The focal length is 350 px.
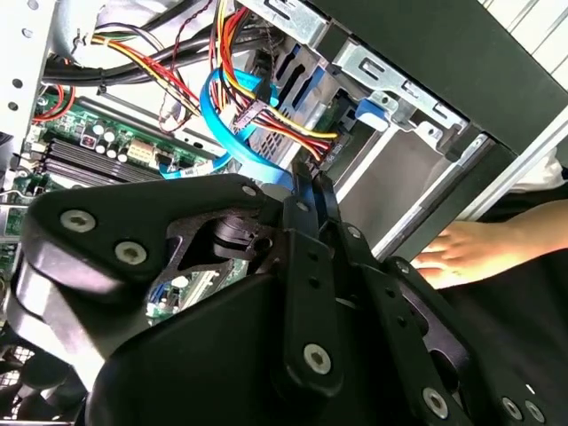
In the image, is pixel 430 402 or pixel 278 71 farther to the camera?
pixel 278 71

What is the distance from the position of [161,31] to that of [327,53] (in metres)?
0.183

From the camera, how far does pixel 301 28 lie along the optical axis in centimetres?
13.4

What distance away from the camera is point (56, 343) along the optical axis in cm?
7.6

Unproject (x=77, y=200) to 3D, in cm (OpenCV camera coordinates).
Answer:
(-4.4, -0.2, 7.5)

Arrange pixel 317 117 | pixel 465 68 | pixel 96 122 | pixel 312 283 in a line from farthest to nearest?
pixel 96 122
pixel 317 117
pixel 465 68
pixel 312 283

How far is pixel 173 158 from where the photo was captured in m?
0.318

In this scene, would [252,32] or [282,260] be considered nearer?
[282,260]

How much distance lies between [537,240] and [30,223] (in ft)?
1.776

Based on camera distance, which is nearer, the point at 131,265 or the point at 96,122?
the point at 131,265

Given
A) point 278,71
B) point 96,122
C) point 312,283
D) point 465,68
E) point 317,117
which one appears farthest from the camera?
point 96,122

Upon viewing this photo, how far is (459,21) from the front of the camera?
0.140 m

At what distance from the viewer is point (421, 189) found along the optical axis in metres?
0.215

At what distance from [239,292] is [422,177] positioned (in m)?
0.185

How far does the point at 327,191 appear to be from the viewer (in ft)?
0.482

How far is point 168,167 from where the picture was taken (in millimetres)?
314

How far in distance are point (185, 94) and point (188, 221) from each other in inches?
6.41

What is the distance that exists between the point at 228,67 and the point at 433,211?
138mm

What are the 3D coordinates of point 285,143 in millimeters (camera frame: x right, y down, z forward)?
(1, -39, 201)

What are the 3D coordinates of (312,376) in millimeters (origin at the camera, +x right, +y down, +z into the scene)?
(5, 29, 61)

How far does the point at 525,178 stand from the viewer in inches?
24.89

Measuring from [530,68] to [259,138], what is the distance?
156 millimetres

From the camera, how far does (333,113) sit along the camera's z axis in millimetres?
182
